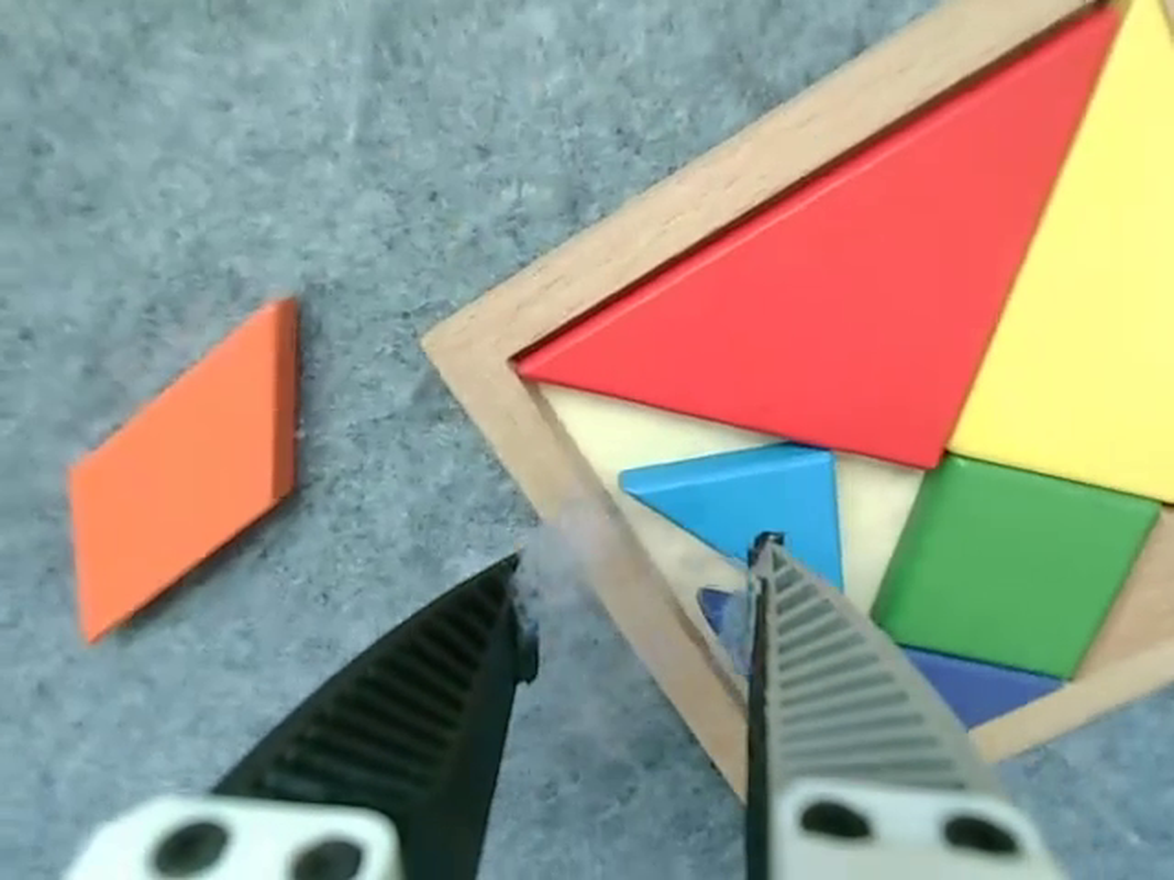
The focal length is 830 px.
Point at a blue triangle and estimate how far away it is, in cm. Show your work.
Position in the image: (756, 506)
Opposite edges: (629, 470), (839, 519)
Size in pixels = sqrt((839 - 629)^2 + (519 - 470)^2) = 216 px
True size: about 3.5 cm
Distance from the camera = focal length * true size / size in pixels = 830 * 3.5 / 216 = 13.4 cm
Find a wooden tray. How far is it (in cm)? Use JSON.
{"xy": [606, 277], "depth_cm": 12.2}
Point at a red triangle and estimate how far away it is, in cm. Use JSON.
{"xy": [826, 292], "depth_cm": 12.1}
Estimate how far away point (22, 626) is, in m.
0.158
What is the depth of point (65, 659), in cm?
15.9
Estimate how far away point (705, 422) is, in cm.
13.6
